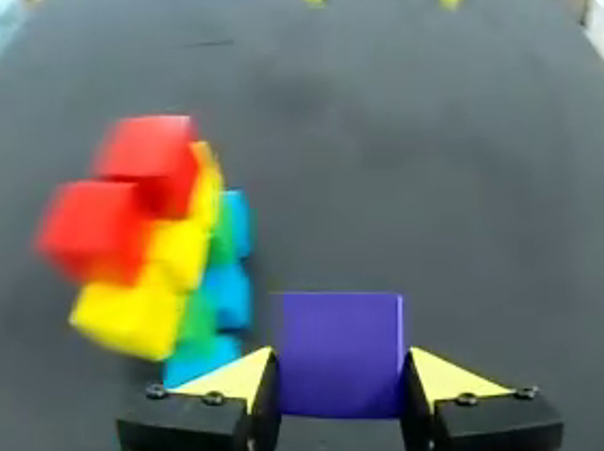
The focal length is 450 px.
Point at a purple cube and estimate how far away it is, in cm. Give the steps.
Position in the image: (340, 351)
Endpoints: (280, 355), (405, 355)
Size in the image = 405 - 280 = 125 px
Actual size ≈ 3.0 cm
Depth = focal length * actual size / size in the image = 450 * 3.0 / 125 = 10.8 cm
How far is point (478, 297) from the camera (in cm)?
24.6
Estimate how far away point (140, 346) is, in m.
0.156
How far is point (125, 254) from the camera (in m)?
0.144
